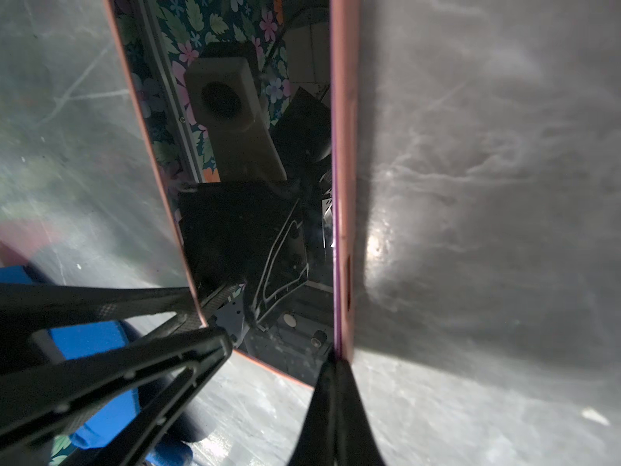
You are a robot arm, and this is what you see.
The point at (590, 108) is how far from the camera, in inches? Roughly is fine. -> 2 inches
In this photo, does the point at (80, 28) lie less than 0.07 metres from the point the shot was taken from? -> no
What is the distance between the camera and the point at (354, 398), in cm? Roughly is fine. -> 7 centimetres
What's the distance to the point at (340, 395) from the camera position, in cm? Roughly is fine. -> 8 centimetres
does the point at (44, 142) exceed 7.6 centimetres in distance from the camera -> yes
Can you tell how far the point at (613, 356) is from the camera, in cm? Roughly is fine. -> 6 centimetres
